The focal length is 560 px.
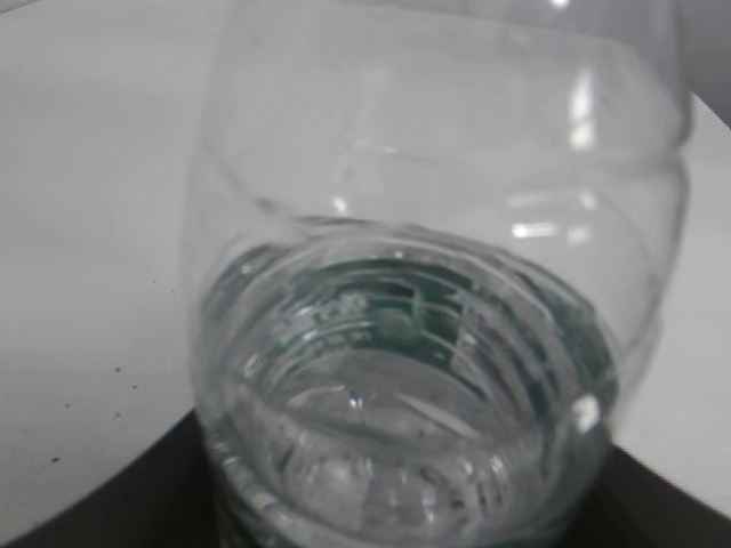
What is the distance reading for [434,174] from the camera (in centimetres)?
29.2

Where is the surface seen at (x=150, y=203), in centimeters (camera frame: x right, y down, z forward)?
(-9.4, -2.2, 24.6)

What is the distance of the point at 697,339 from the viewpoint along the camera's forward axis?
0.21 meters

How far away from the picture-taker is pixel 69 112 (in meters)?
0.30

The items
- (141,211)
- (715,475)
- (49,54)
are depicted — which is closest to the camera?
(715,475)

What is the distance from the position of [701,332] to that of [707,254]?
55 mm

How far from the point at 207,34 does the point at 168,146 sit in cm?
15.1

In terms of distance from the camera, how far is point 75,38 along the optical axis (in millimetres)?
367

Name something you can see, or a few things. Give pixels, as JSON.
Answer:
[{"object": "cestbon bottle", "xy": [440, 344]}]

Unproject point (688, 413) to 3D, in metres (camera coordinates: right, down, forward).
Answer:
(0.105, 0.052, 0.184)

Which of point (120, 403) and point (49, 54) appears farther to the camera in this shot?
point (49, 54)

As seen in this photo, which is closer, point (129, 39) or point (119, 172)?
point (119, 172)

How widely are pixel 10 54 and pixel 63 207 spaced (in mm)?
167

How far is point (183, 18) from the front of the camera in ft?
1.35

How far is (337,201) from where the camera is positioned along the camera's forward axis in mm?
269

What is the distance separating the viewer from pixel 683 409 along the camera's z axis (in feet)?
0.61

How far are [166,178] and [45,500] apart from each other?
0.508 feet

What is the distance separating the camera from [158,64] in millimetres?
352
